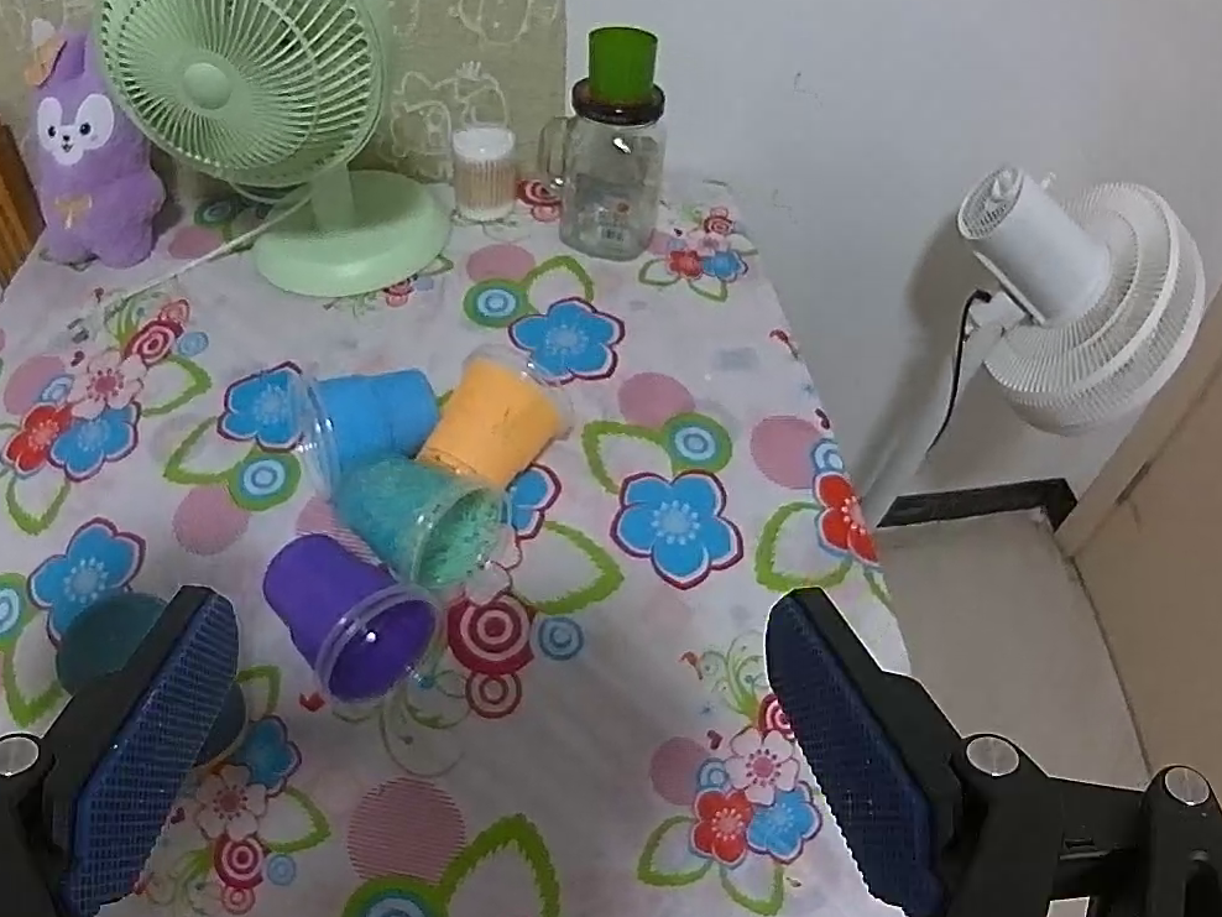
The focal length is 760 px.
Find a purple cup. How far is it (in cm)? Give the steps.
Pixel: (323, 576)
Endpoints: (264, 575), (413, 667)
Apparent span = √((413 − 264)² + (667 − 575)²) = 175 px
True span ≈ 9.2 cm
Distance = focal length × true span ÷ apparent span = 760 × 9.2 ÷ 175 = 40.0 cm
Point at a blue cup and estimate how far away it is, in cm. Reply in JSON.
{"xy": [358, 420], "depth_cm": 43.9}
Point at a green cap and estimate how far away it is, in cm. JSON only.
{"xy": [619, 51], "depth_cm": 51.8}
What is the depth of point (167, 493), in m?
0.475
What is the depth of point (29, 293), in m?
0.635
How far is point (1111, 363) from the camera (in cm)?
53.8
